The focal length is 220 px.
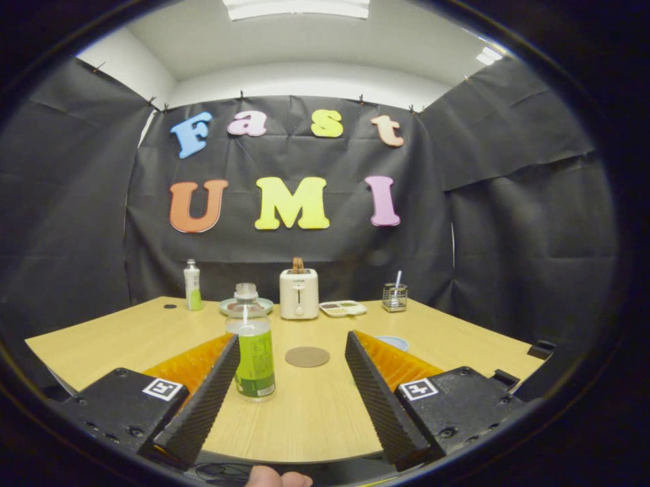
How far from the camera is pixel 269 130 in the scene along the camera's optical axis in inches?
40.07

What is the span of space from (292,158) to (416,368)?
1.121m

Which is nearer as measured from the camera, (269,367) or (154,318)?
(269,367)

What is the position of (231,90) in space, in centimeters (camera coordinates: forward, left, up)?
(99.0, 55.4, 118.7)

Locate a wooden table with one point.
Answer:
(298, 412)

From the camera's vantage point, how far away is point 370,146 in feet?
3.545

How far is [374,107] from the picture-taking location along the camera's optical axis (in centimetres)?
113.4

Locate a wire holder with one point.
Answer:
(395, 296)

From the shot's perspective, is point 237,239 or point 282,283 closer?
point 282,283

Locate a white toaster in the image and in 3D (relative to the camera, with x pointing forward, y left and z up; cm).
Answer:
(298, 293), at (66.8, 8.1, -18.2)

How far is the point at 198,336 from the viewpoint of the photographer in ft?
1.399

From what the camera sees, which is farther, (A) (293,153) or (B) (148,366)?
(A) (293,153)

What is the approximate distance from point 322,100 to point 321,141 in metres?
0.390

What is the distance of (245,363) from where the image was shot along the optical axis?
217 millimetres

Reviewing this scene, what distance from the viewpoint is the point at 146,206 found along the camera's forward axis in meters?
0.824

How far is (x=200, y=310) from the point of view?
2.193ft

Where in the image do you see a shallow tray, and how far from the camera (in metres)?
(343, 309), 0.738 metres

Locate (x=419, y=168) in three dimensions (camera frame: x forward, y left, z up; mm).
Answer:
(1106, -563, 489)

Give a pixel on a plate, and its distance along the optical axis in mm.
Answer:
(224, 304), 710 mm

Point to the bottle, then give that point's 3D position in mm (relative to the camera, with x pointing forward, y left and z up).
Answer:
(252, 352), at (220, 81, -151)

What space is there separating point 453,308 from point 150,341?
1.327 meters

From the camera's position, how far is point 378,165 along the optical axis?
3.588 ft

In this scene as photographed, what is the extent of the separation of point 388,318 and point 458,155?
104.5cm
